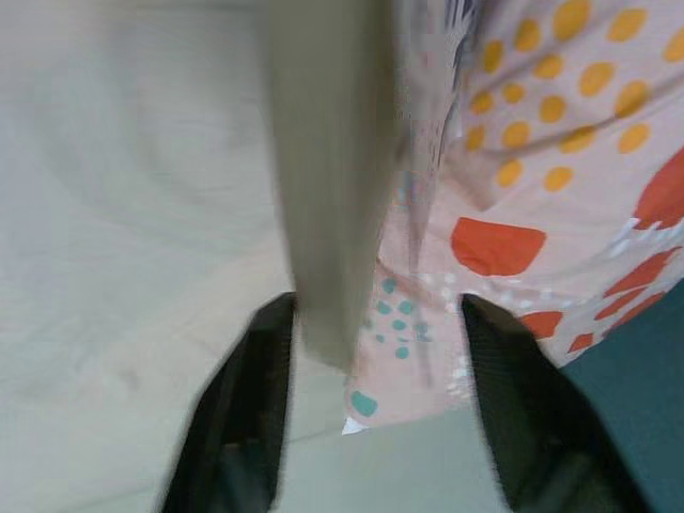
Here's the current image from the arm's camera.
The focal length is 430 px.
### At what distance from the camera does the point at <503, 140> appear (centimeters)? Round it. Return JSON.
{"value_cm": 23}

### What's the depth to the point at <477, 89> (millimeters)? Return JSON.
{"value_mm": 219}

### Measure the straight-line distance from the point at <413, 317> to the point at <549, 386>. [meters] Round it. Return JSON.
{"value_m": 0.28}

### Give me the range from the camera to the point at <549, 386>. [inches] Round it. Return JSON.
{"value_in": 3}

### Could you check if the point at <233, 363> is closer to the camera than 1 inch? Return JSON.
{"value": false}

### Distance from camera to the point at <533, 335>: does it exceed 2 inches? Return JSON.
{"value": true}

